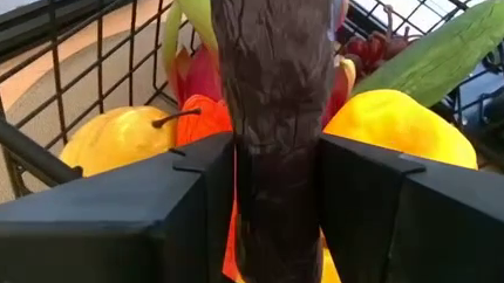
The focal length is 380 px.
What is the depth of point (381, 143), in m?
0.175
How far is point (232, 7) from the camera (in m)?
0.081
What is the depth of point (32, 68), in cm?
25.8
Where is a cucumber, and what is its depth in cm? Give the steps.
Position in the image: (449, 49)
Endpoints: (424, 36), (458, 84)
Span in the image = sqrt((458 - 424)^2 + (84 - 36)^2) = 59 px
Physical span: about 3.9 cm
Distance = focal length * physical span / span in the image = 380 * 3.9 / 59 = 25.1 cm
